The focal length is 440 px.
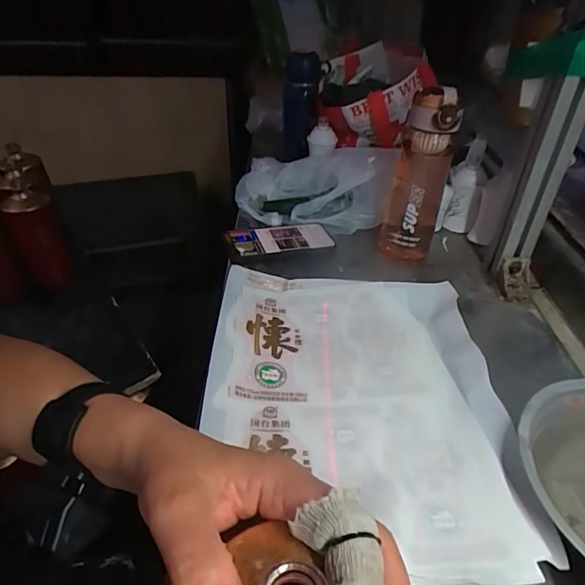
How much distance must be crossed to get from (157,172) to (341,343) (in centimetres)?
229.2

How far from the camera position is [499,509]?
1.183 feet

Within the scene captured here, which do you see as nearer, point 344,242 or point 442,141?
point 442,141

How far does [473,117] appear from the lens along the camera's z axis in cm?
88.1

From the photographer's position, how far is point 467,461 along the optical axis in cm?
40.0

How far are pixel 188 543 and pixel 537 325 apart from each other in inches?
21.44

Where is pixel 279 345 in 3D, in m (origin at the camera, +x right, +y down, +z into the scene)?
(-0.015, 0.062, 0.519)

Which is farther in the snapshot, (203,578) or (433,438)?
(433,438)

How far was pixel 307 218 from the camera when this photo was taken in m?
0.763

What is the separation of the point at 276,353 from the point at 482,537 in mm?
265

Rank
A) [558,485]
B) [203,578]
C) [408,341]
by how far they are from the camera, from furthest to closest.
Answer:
[408,341], [558,485], [203,578]

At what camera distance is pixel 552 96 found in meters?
0.507

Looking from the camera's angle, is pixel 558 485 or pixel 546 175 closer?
pixel 558 485

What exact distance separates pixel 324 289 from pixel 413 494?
0.281m

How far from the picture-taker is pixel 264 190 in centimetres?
82.1

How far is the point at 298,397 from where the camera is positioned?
1.512 feet

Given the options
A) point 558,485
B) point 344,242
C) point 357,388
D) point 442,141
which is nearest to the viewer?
point 558,485

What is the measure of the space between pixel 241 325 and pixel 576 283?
0.489 m

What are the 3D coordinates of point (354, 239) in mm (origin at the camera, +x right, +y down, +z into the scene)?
(104, -89, 738)

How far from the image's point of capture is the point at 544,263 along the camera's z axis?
0.665 m

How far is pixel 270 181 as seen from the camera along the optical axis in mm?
834

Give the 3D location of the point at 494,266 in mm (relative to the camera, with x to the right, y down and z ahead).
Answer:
(296, -38, 648)

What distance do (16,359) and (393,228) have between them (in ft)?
1.856
